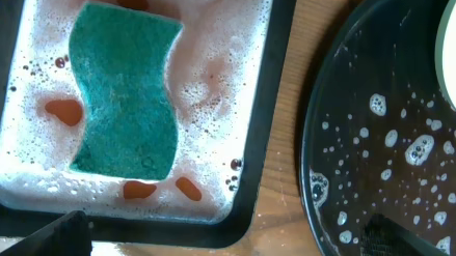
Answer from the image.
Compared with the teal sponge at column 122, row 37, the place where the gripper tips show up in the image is lower.
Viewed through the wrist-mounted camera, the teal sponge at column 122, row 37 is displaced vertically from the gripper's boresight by 0.018 metres up.
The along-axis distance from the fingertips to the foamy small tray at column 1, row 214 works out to 0.094 metres.
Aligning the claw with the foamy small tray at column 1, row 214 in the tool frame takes 0.145 metres left and 0.083 metres down.
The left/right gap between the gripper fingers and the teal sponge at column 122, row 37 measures 0.070 metres left.
